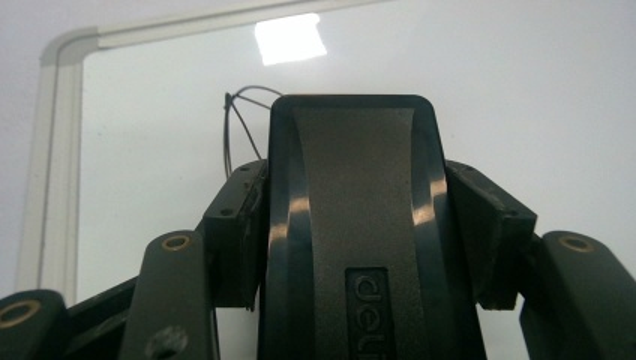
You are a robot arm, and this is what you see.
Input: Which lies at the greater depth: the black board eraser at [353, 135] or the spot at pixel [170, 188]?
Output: The spot at pixel [170, 188], by depth.
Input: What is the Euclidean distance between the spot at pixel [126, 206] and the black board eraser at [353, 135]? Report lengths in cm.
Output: About 9.5 centimetres apart.
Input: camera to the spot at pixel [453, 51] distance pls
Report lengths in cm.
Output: It's about 17.4 centimetres away.
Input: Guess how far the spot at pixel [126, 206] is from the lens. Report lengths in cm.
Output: Somewhere near 12.6 centimetres.
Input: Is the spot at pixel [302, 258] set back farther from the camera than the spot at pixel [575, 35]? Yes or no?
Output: no
